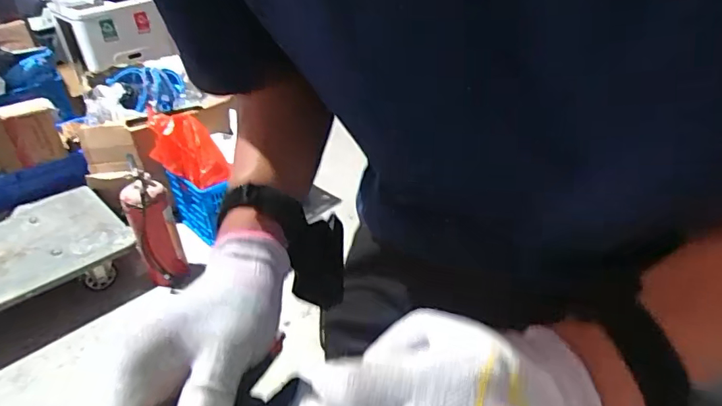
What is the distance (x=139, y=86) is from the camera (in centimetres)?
219.9

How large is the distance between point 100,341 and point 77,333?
77 mm

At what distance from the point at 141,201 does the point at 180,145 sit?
1.080ft

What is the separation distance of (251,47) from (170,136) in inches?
60.08

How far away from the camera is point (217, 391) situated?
0.239m

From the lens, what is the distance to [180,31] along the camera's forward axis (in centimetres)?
34.3

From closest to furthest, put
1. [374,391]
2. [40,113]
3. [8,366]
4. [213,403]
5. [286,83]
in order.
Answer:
[374,391] < [213,403] < [286,83] < [8,366] < [40,113]

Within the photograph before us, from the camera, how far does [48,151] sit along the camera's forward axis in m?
1.929

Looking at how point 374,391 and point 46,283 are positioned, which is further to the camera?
point 46,283

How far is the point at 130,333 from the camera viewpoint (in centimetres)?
164.2

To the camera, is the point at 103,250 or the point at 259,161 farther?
the point at 103,250

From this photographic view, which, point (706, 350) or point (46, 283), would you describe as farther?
point (46, 283)

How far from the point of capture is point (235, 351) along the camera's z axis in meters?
0.250

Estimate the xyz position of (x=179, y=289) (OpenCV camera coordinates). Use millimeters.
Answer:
(-620, 294, 1718)

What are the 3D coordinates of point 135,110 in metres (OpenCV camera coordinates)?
(-0.957, -0.393, 2.131)

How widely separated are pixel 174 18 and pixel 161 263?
1438mm

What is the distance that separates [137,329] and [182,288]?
19.0 centimetres

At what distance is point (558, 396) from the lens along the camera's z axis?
216 mm

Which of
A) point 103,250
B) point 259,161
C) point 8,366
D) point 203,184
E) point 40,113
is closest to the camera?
point 259,161

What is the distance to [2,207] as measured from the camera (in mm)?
1768

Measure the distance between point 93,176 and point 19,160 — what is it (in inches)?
9.76

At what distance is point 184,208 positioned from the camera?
6.235ft

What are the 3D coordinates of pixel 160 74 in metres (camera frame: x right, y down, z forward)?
(-0.908, -0.583, 2.273)
